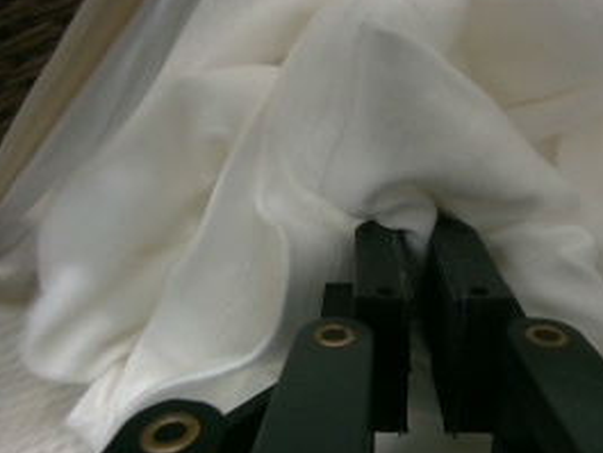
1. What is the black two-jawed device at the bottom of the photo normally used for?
Gripping and holding objects
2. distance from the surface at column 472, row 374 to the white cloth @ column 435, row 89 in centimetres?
Approximately 5.3 centimeters.
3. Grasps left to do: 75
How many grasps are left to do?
There are 75 grasps left to do.
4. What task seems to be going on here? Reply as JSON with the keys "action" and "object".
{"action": "grasping", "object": "white cloth"}
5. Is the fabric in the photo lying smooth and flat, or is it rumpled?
Rumpled
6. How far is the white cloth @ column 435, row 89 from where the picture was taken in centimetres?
Approximately 9.4 centimeters.
